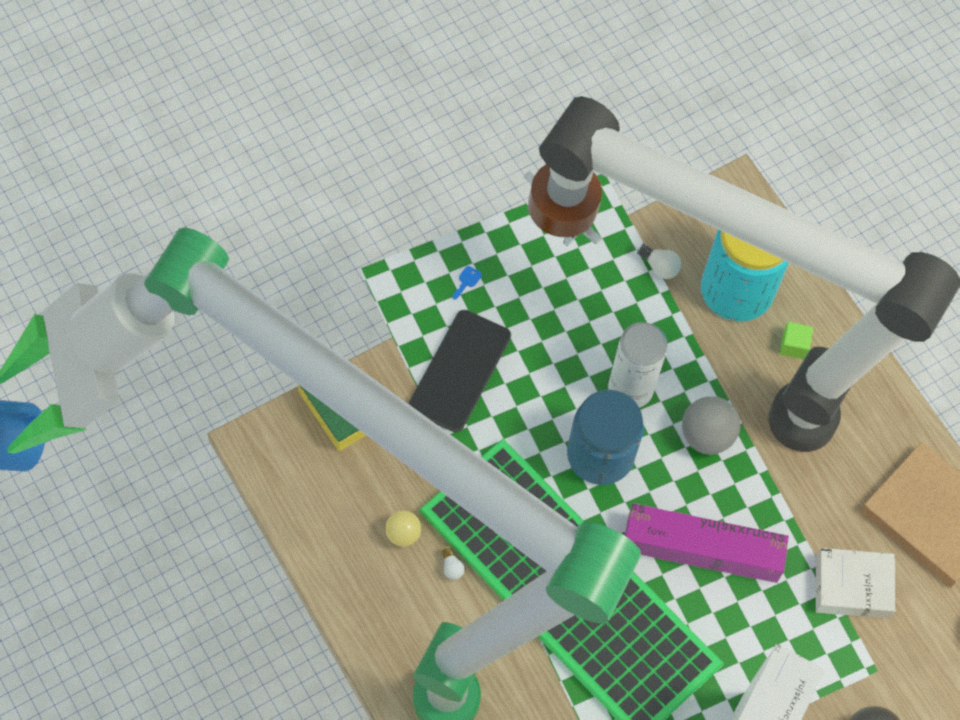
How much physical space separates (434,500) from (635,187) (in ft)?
1.468

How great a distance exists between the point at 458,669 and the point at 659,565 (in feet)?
1.238

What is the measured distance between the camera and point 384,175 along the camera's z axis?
3214 mm

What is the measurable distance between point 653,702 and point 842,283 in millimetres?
519

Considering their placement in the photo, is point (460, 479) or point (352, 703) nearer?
point (460, 479)

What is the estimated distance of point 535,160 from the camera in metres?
3.237

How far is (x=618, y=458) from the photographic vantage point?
7.344 ft

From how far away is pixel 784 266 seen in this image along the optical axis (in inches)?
90.53

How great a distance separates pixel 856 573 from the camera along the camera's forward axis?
2258 millimetres

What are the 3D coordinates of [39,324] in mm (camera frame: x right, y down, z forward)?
(-442, -36, 2025)

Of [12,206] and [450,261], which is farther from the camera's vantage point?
[12,206]

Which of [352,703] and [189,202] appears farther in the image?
[189,202]

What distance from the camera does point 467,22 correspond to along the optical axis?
333.6cm

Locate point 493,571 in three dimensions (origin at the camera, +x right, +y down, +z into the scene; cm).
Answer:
(1.5, 23.6, 225.4)

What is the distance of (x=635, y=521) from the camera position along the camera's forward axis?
2.259m

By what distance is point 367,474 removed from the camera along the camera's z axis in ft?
7.586

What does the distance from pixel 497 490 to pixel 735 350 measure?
0.801m
